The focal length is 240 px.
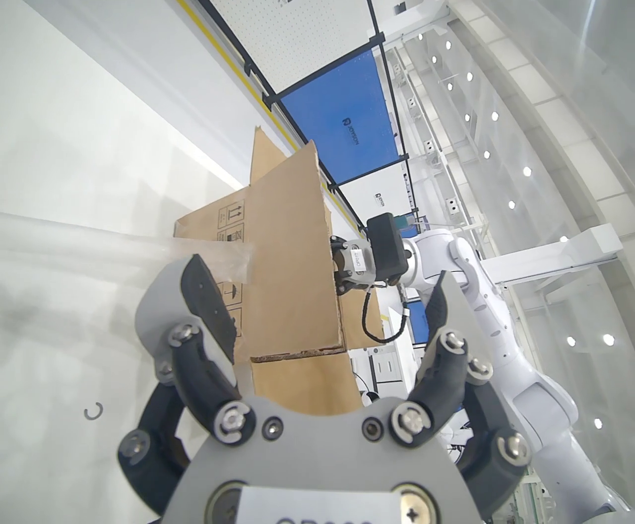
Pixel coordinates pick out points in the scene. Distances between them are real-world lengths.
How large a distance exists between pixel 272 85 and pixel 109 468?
2.632 m

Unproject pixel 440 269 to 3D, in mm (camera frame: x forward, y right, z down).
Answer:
(363, 178, 12)

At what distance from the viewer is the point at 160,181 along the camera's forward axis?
38.4cm

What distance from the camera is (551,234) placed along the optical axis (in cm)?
448.0

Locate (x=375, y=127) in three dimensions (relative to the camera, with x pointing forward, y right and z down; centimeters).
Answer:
(258.0, 56.6, -148.7)

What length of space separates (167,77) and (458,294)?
1731mm

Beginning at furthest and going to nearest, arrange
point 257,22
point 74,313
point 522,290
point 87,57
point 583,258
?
point 522,290 > point 583,258 > point 257,22 > point 87,57 > point 74,313

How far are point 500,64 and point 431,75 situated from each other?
2.239 m

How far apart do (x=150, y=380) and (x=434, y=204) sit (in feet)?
21.549

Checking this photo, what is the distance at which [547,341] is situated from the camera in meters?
5.070

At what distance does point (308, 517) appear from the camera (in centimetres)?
4.3

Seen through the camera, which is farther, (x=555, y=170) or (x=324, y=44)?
(x=555, y=170)

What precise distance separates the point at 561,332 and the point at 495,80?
5692mm

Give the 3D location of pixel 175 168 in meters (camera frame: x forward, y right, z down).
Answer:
(0.417, -0.269, -0.170)

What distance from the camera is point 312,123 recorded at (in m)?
2.486

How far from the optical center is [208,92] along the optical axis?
148.1cm

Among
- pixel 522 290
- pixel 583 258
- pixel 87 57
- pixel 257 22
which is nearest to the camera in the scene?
pixel 87 57

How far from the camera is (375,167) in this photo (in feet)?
10.251

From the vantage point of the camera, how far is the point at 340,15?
1.664m

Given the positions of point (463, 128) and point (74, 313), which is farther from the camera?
point (463, 128)

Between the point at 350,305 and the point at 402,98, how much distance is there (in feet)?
23.028

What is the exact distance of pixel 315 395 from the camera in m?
0.333
